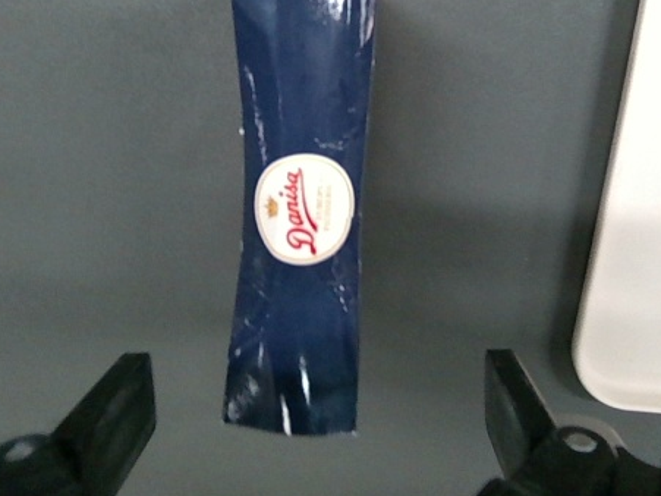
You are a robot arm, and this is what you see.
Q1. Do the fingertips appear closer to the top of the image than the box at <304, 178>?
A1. no

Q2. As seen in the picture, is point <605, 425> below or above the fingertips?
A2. below

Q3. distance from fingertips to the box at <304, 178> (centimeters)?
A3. 5.3 cm

